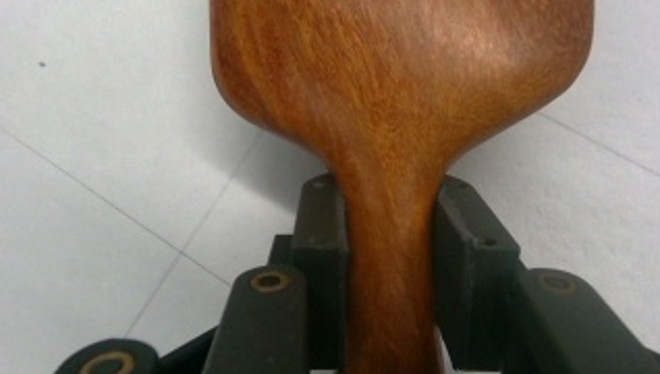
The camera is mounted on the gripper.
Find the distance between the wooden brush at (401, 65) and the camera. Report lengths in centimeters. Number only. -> 7.9
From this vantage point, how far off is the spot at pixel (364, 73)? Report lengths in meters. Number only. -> 0.079
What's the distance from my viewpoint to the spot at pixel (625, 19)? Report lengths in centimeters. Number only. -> 13.9
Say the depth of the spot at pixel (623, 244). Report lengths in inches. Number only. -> 4.9
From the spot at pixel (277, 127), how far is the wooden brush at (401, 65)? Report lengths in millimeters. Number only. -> 26
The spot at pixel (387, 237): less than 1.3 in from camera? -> No.
